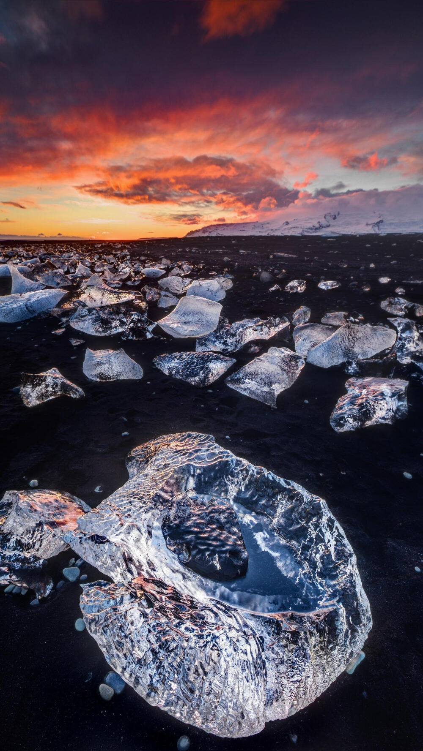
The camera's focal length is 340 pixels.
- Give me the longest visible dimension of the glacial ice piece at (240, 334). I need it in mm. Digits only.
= 550
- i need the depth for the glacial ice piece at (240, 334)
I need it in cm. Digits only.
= 196
